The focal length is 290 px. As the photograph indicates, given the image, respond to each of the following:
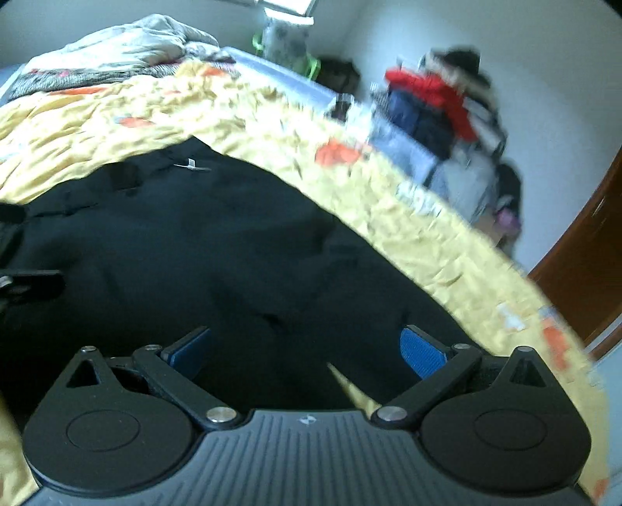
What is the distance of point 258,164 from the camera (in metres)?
0.41

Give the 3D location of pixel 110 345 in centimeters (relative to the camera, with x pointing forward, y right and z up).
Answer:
(15.8, -13.6, -5.7)

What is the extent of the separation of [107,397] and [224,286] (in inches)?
6.70

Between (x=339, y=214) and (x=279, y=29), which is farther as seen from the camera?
(x=279, y=29)

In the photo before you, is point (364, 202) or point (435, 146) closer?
point (364, 202)

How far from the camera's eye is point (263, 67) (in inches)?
44.01

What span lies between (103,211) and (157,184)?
0.07 metres

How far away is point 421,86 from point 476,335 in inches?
64.54

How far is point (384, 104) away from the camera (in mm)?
1528

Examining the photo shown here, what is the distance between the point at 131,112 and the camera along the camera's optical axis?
0.40 meters

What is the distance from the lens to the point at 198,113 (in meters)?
0.47

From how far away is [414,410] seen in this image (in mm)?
56

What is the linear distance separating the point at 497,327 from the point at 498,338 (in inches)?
0.88

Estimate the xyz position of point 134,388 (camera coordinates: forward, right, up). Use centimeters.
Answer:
(7.3, -5.5, -4.0)

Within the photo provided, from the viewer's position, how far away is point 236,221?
0.944 ft

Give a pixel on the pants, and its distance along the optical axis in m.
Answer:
(194, 253), 0.234 m

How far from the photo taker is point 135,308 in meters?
0.18

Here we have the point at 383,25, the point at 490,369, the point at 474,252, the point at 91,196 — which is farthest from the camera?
the point at 383,25
